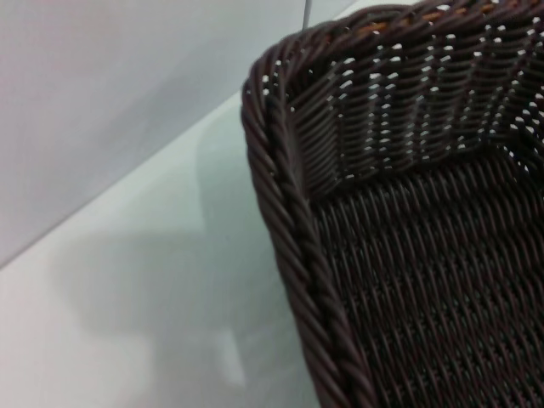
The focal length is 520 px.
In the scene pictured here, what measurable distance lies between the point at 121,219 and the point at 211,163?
0.07m

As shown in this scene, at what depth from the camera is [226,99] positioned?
1.219 ft

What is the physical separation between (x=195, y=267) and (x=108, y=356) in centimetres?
7.7

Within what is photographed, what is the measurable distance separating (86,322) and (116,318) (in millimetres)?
19

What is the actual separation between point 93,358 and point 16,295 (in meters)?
0.07

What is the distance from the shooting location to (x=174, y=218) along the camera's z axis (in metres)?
0.36

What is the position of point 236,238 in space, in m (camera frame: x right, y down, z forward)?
(-0.020, 0.022, 0.347)

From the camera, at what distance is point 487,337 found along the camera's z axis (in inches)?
13.22

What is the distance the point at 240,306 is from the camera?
33.8cm

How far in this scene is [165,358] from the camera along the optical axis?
12.78 inches

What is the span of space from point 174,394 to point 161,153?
0.531 ft

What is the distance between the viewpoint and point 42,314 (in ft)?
1.10

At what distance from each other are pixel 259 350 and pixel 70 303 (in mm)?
126

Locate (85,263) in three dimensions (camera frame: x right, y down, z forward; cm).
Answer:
(-12.1, 3.9, 34.8)

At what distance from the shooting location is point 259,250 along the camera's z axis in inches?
13.53

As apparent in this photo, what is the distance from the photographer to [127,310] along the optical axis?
33.6 cm

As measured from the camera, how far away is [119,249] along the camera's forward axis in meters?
0.35

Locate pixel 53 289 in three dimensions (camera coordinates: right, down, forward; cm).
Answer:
(-13.9, 5.4, 34.1)
